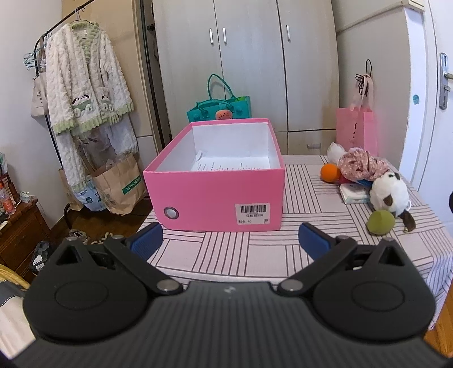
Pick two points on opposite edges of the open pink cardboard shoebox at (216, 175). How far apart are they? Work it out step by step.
Physical size ≈ 20.0 cm
Endpoints: (144, 178), (285, 173)
Size in the image = √((285 - 144)² + (178 - 173)²) = 141 px
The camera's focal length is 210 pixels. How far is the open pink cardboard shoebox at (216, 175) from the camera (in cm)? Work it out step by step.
Distance from the camera = focal length · physical size / size in the image = 210 · 20.0 / 141 = 29.8 cm
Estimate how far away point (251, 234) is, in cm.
32.1
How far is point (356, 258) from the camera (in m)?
0.079
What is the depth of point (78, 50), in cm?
76.2
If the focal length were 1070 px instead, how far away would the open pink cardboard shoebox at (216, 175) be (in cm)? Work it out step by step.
Distance from the camera = focal length · physical size / size in the image = 1070 · 20.0 / 141 = 151.8 cm
